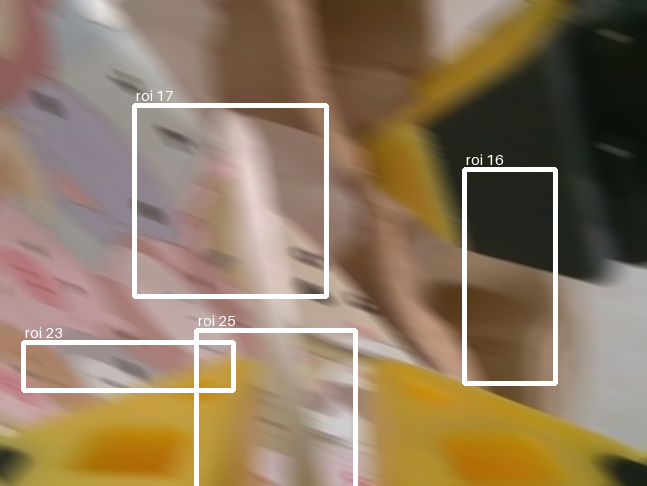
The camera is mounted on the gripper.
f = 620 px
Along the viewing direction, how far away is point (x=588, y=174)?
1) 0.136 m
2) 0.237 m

1) 0.136 m

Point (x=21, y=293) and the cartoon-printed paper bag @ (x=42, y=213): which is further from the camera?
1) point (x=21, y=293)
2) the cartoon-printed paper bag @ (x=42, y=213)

1) point (x=21, y=293)

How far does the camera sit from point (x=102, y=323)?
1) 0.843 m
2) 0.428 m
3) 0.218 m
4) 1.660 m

3) 0.218 m

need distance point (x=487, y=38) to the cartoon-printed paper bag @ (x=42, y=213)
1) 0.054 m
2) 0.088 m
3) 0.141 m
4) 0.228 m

3) 0.141 m

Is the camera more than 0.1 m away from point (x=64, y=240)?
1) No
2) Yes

2) Yes

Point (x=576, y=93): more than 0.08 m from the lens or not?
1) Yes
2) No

1) Yes

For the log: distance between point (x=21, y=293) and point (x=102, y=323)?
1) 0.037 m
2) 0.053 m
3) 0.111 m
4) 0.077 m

1) 0.037 m

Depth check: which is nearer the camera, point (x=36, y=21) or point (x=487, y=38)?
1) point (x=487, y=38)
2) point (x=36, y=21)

2) point (x=36, y=21)

